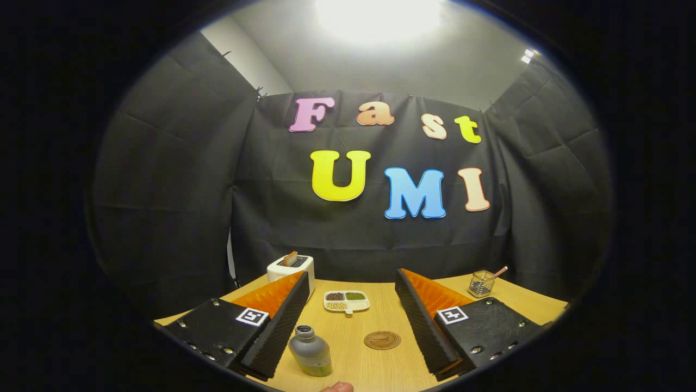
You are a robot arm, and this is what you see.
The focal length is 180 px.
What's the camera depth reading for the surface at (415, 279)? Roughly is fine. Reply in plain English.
5 inches or so.
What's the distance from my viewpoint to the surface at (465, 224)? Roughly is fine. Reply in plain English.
Roughly 33 inches from the viewpoint.
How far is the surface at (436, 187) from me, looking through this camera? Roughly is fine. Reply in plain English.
Estimated at 34 inches.
